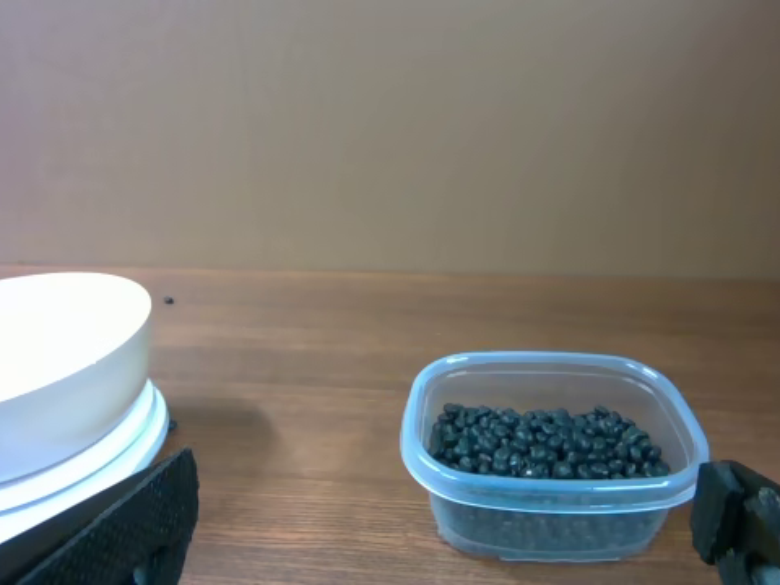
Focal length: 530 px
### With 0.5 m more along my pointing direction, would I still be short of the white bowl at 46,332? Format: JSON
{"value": false}

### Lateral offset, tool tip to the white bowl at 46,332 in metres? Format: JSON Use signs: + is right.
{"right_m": -0.300}

